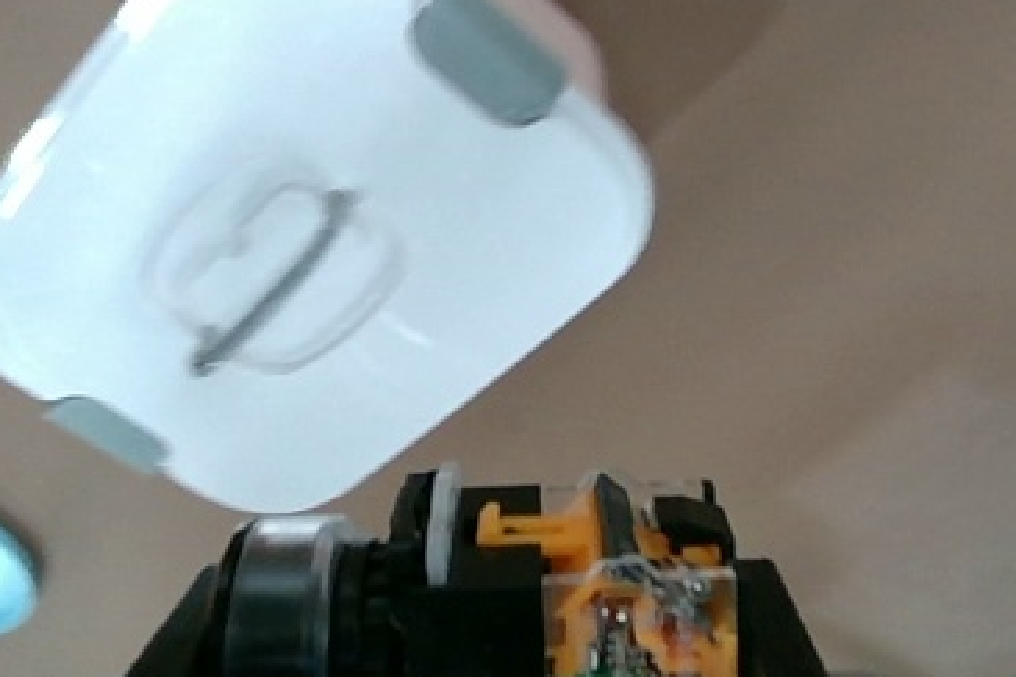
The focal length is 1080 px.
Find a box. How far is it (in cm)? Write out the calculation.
Position in the image: (220, 151)
Edge pixels: (101, 38), (492, 379)
Span in the image = sqrt((492 - 101)**2 + (379 - 38)**2) = 519 px
Actual span ~ 23.6 cm
Depth = focal length * actual span / span in the image = 1080 * 23.6 / 519 = 49.1 cm
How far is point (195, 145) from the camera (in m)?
0.47
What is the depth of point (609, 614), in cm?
13.4
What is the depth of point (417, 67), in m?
0.44
